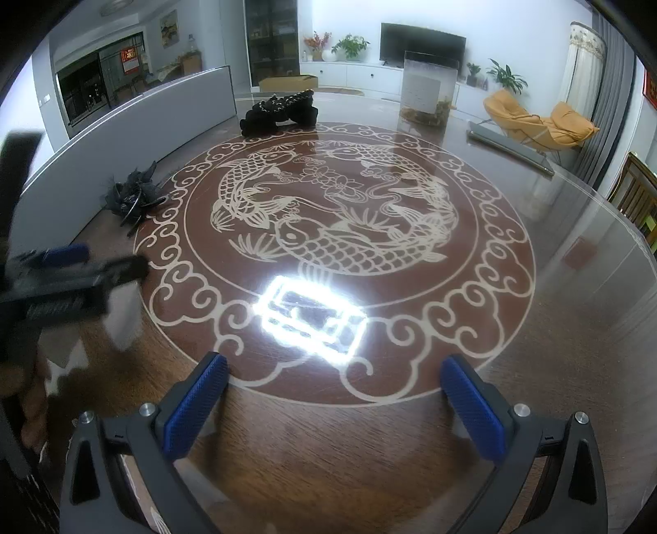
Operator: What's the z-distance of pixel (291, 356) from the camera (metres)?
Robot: About 0.122 meters
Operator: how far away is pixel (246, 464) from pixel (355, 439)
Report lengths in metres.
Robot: About 0.052 meters
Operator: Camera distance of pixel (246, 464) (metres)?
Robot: About 0.089 meters
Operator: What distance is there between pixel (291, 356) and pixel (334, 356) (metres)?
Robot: About 0.022 meters
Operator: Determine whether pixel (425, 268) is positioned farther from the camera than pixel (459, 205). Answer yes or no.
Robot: No
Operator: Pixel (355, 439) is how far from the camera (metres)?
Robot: About 0.098 meters
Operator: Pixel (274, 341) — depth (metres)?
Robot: About 0.127 meters
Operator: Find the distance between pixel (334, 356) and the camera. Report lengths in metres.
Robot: About 0.122 meters
